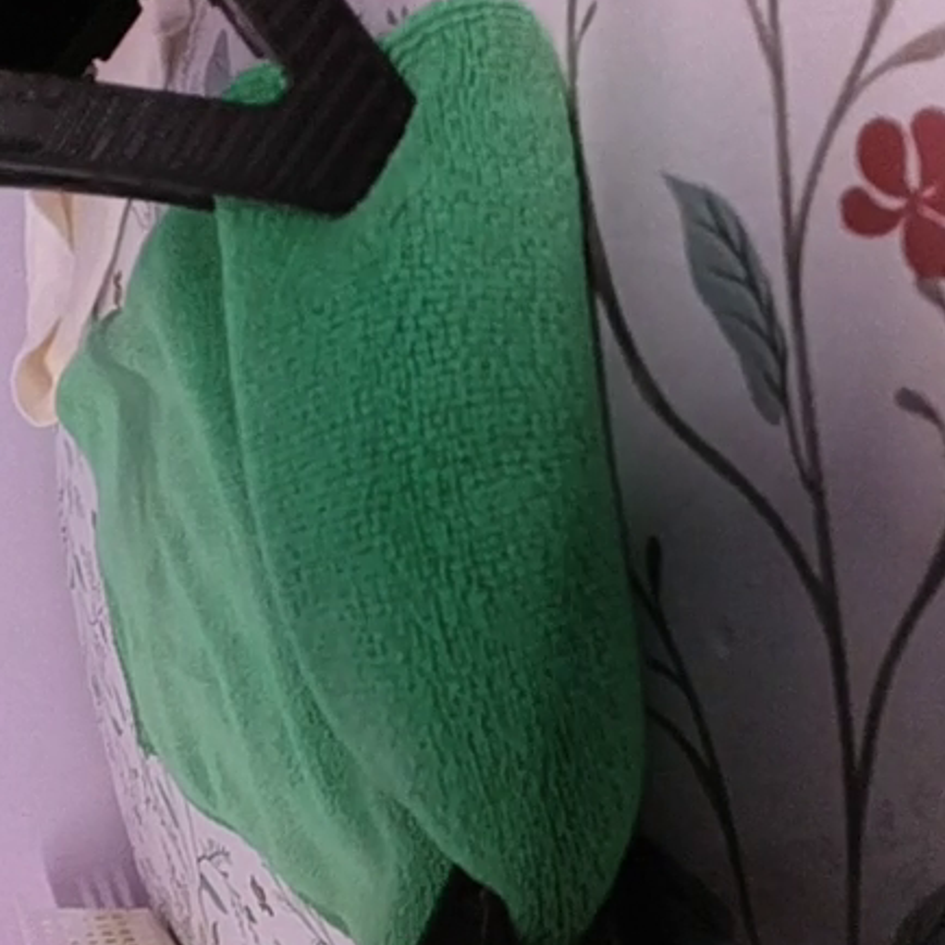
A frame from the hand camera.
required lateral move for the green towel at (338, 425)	Left.
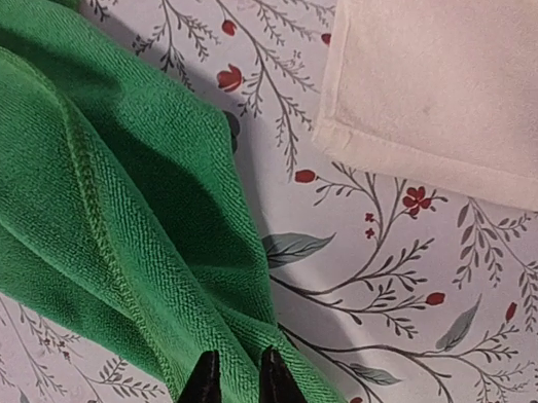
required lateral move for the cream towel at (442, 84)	Right.
